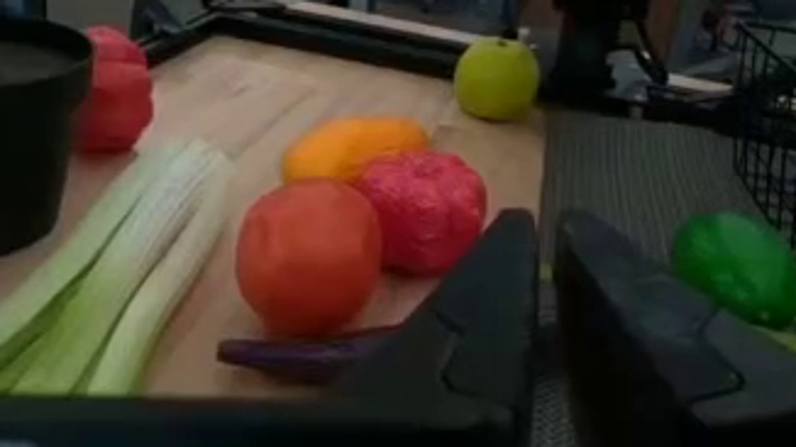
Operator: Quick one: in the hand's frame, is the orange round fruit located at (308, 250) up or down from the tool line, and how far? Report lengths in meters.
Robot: The up/down move of the end effector in its own frame that lines it up with the orange round fruit located at (308, 250) is 0.121 m down.
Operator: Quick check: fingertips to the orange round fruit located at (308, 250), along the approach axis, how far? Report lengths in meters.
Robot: In the pointing direction, the distance still to close between the jaws and the orange round fruit located at (308, 250) is 0.213 m.
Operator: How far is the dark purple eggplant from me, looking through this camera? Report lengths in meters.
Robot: From where the picture was taken, the dark purple eggplant is about 0.343 m away.
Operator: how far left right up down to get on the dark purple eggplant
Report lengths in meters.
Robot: Before approaching the dark purple eggplant, the arm must first move 0.087 m to the left and 0.163 m down.
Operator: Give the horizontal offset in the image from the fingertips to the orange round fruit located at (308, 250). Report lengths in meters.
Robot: I need to move sideways to line up with the orange round fruit located at (308, 250), and the move is 0.089 m to the left.
